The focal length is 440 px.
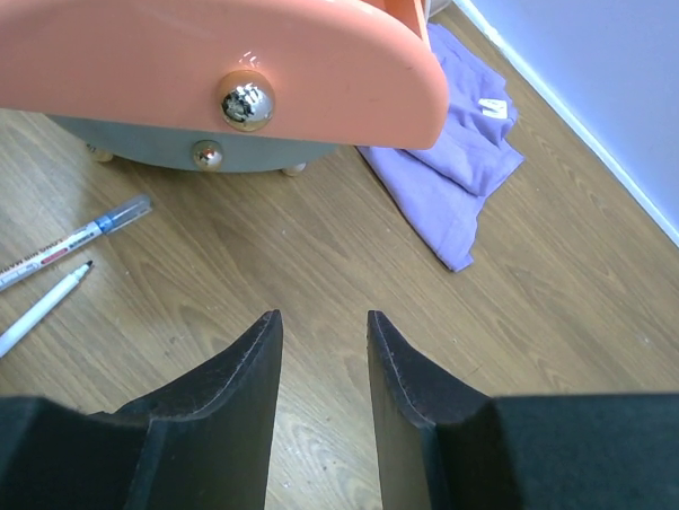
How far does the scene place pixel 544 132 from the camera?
0.561m

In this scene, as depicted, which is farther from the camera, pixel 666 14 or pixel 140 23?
pixel 666 14

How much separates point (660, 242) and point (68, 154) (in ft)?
2.214

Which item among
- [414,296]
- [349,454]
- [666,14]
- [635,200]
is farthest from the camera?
[635,200]

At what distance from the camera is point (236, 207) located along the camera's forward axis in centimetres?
38.1

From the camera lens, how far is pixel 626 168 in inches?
23.43

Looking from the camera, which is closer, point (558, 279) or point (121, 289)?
point (121, 289)

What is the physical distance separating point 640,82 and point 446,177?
297 mm

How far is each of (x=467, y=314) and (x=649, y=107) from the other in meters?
0.369

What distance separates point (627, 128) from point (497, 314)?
1.103ft

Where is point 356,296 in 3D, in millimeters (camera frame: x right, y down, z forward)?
(16, 36, 392)

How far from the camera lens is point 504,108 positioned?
458 millimetres

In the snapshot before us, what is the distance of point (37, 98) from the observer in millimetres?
172

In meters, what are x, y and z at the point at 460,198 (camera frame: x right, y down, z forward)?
(0.123, -0.057, 0.448)

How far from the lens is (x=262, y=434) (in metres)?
0.111

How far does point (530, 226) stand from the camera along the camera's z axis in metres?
0.497

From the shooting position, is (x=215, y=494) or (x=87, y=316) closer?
(x=215, y=494)

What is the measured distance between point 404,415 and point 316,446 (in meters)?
0.299

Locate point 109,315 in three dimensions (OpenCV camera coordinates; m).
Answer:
(-0.166, 0.044, 0.319)

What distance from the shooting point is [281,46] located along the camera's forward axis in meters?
0.160

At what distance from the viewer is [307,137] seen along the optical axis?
0.697 ft

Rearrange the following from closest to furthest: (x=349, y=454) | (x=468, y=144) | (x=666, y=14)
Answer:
(x=349, y=454) → (x=468, y=144) → (x=666, y=14)

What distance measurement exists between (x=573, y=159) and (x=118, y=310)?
545 mm
